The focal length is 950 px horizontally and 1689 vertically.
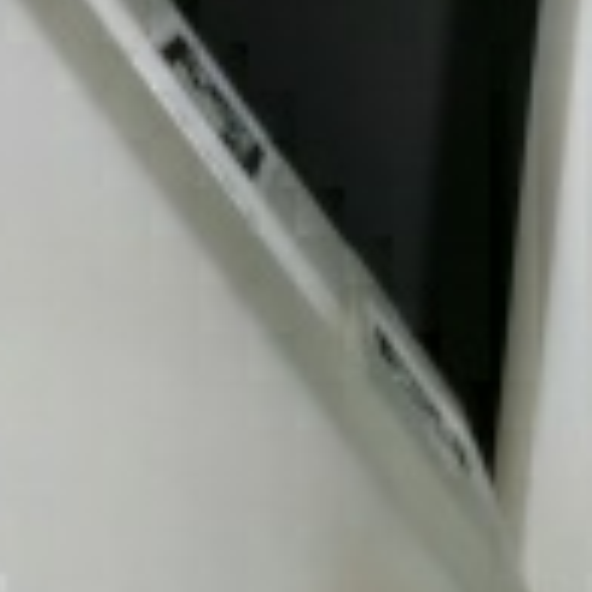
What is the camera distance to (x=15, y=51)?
95 millimetres

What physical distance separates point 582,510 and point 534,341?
19 millimetres

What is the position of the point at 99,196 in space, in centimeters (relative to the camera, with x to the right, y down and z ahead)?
(-1.9, -0.5, 9.6)

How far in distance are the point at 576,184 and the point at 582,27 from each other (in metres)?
0.014

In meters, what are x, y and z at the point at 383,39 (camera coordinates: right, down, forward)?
(0.017, -0.028, 0.187)

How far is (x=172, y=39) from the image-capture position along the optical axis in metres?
0.171

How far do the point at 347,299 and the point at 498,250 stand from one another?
0.142ft

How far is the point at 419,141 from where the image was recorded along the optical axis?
18.9 centimetres

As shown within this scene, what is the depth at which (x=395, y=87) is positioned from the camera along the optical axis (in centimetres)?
18.8

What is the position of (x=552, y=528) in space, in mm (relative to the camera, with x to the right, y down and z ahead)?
(45, 23, 163)

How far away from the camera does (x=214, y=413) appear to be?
9.8cm

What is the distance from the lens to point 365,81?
0.188 metres

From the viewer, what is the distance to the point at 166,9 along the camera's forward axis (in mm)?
179

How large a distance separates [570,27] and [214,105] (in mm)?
61

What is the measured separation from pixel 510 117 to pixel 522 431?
0.040 m

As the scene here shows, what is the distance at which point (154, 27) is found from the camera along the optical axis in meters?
0.165

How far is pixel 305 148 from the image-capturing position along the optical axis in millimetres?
189

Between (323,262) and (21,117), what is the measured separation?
0.249 feet
